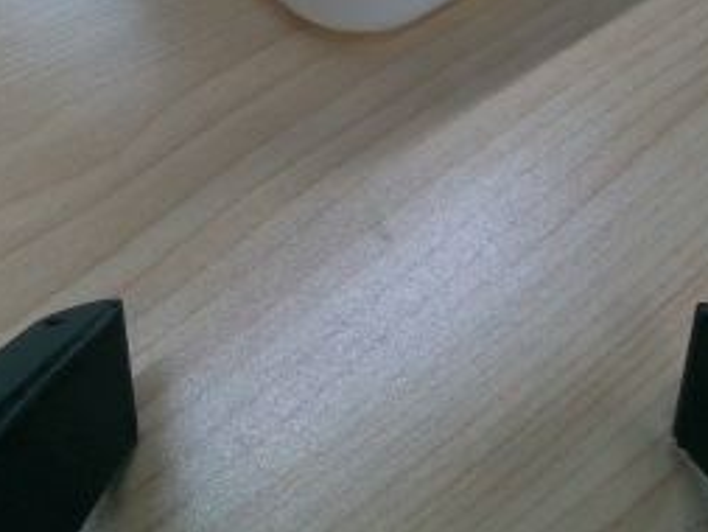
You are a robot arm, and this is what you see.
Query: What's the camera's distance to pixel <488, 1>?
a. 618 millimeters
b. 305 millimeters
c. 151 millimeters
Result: c
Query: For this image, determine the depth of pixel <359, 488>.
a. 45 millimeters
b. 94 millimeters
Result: b
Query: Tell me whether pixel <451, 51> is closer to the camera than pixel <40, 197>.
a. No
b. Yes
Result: a
